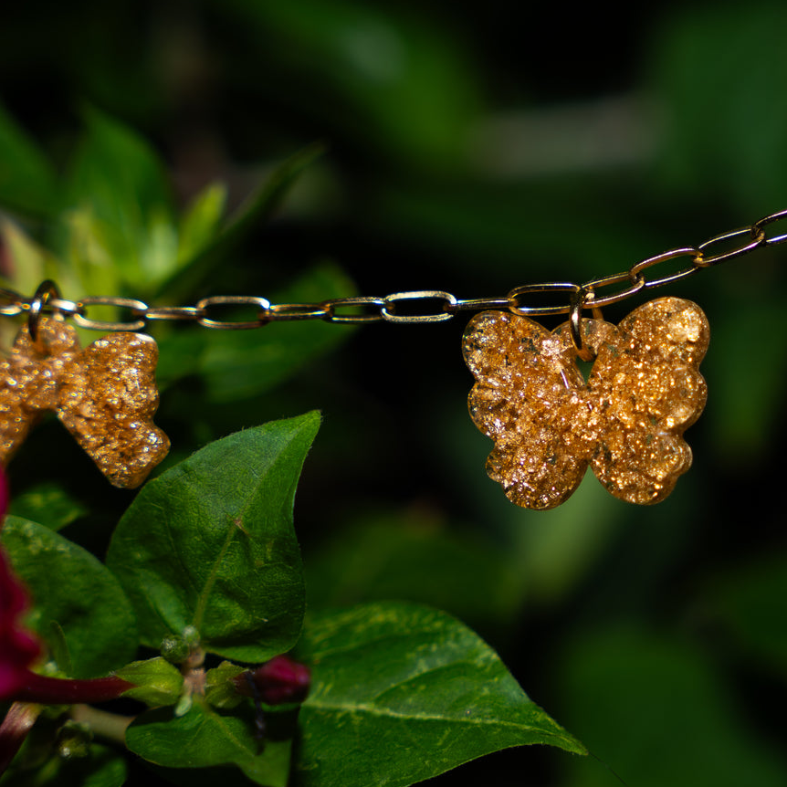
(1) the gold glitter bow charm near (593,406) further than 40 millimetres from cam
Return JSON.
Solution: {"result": true}
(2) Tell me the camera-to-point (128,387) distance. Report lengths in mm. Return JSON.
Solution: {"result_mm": 84}
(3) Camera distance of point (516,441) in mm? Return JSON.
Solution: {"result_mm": 86}
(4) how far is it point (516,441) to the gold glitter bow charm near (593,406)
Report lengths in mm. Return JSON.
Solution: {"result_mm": 5}
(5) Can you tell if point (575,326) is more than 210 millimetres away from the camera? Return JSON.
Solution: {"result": false}
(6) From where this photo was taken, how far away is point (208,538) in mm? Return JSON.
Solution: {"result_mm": 79}
